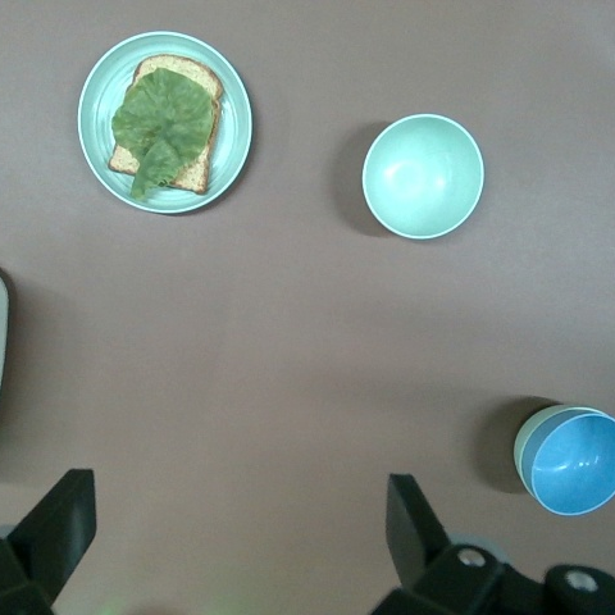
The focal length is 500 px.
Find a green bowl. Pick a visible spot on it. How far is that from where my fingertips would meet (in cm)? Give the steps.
Where the fingertips would meet: at (241, 500), depth ~ 16.4 cm
Green bowl: at (424, 172), depth ~ 58.7 cm
Ahead = object depth - fingertip depth = 58.7 - 16.4 = 42.3 cm
Right of the fingertips ~ 19.0 cm
Down from the fingertips ~ -22.9 cm
Total distance = sqrt(ahead**2 + right**2 + down**2) = sqrt(42.3**2 + 19.0**2 + (-22.9)**2) = 51.7 cm
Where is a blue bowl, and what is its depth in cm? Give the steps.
Location: (572, 449)
Edges: (574, 406), (574, 514)
Size in pixels = 514 - 406 = 108 px
Actual size ~ 13.7 cm
Distance from the camera = focal length * actual size / size in pixels = 500 * 13.7 / 108 = 63.4 cm
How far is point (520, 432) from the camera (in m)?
0.625
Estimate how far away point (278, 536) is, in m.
0.677
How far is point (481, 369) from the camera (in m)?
0.640
